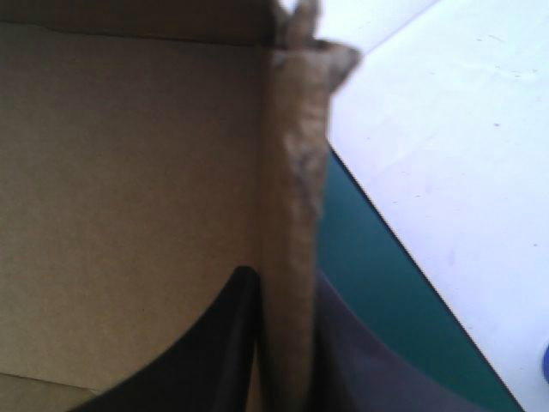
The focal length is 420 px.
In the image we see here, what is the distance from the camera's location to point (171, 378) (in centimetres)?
6.8

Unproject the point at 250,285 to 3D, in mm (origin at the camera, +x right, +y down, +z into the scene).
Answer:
(-6, 25, 106)

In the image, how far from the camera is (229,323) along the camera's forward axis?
8.7cm

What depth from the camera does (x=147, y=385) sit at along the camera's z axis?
6.5cm

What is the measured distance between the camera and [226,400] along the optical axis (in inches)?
2.43

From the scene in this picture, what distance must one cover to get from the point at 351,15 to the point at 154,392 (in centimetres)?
24.1

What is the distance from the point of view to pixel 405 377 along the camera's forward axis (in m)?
0.070

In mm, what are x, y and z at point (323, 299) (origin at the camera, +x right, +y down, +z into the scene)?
(12, 26, 98)

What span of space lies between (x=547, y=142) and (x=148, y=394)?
275mm

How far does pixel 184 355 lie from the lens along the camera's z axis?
75 mm

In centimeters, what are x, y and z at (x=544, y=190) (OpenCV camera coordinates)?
(16.5, 0.3, 26.1)

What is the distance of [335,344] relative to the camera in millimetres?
80

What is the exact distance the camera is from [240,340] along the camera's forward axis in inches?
3.33

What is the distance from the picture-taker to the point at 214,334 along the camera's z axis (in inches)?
3.27
